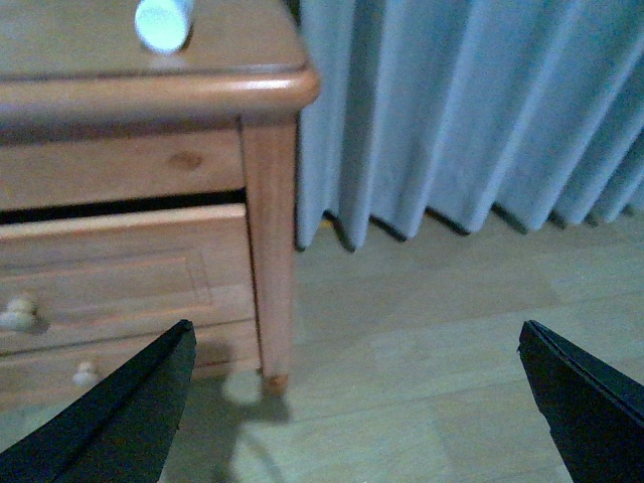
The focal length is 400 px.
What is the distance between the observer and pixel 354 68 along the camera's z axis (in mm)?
603

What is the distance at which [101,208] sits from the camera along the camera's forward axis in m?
0.291

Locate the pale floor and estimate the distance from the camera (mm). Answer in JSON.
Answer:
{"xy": [423, 353], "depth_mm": 680}

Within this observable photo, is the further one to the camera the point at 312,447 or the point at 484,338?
the point at 484,338

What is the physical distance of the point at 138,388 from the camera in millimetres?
74

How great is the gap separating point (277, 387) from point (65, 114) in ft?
1.562

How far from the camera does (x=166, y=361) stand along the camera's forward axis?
0.083 m

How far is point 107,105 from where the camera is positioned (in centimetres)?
22.8

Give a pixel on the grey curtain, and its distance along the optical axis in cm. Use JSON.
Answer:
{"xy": [463, 111], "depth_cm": 67.5}

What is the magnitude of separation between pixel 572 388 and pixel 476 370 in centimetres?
64.2

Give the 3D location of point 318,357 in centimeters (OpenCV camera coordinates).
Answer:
(-0.6, 18.6, 66.7)

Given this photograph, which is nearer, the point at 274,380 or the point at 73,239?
the point at 73,239

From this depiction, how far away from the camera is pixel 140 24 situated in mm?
235

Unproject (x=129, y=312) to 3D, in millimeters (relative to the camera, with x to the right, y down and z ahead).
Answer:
(-177, 61, 366)

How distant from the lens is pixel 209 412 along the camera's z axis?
0.596 metres

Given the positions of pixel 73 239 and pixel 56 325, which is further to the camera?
pixel 56 325

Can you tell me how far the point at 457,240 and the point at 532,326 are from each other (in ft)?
2.632

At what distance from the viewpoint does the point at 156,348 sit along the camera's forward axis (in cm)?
8.6

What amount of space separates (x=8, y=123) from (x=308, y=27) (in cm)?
39.9
